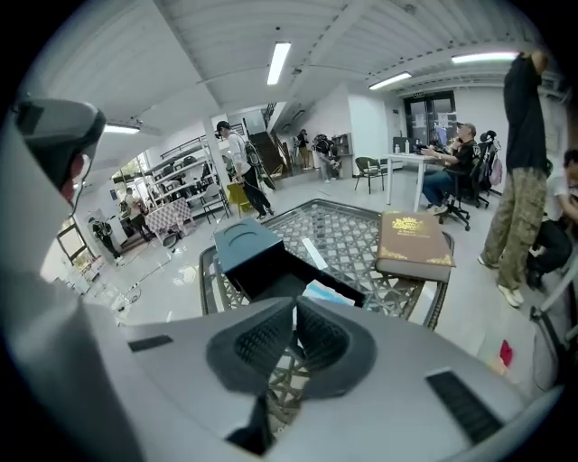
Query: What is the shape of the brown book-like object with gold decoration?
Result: A rectangular block.
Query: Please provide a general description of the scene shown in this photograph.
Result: The photograph shows a bright indoor workspace with white walls and ceiling lights, in which several people are standing or sitting. In the foreground, a gripper faces a table with a lattice-patterned top that holds a dark open container and a brown book-like object. Shelving, chairs and a white table are visible in the background.
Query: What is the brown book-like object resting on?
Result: The table with the lattice-patterned top.
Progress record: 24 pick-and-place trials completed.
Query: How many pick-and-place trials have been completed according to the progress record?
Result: 24 trials.
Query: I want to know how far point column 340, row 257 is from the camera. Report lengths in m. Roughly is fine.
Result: 0.3 metres.
